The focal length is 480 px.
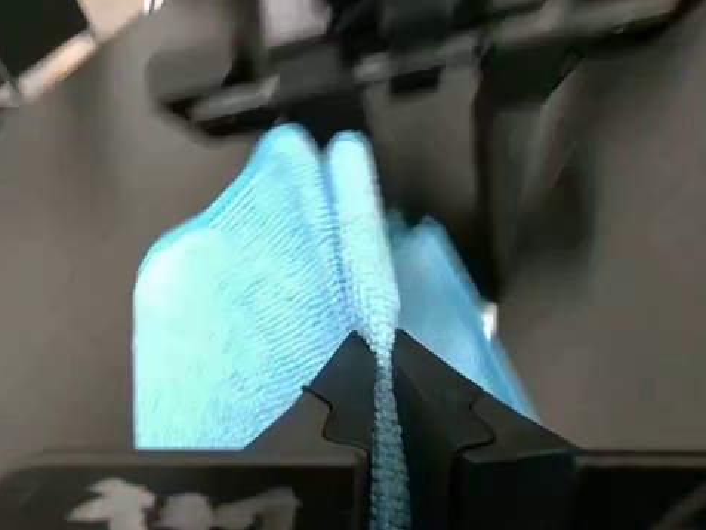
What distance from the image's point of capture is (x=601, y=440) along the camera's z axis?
0.134m

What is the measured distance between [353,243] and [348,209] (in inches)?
0.47

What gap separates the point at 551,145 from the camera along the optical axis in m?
0.209

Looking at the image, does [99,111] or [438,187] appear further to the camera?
[99,111]

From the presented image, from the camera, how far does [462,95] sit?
0.238 m

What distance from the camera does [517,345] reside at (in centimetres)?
15.4

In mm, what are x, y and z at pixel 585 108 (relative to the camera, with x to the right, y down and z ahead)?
(105, -71, 222)

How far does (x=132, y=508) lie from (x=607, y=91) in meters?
0.255

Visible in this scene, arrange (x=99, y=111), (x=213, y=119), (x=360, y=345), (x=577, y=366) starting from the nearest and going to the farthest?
(x=360, y=345) → (x=577, y=366) → (x=213, y=119) → (x=99, y=111)

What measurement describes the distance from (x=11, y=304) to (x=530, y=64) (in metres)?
0.214

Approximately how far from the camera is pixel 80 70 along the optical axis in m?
0.307

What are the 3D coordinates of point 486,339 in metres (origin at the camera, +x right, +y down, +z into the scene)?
(0.041, 0.023, 0.152)

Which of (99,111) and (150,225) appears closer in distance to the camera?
(150,225)

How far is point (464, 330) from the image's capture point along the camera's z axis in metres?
0.150

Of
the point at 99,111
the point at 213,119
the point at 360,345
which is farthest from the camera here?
the point at 99,111

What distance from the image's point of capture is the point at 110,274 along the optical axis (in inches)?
7.58

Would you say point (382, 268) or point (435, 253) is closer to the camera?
point (382, 268)

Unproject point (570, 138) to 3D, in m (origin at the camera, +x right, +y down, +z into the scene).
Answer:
(0.094, -0.055, 0.211)

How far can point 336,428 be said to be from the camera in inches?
2.46

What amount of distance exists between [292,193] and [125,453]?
0.356ft

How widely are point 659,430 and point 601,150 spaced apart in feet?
0.388

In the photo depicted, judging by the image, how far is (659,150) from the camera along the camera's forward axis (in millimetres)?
201

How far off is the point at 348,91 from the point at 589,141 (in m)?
0.116
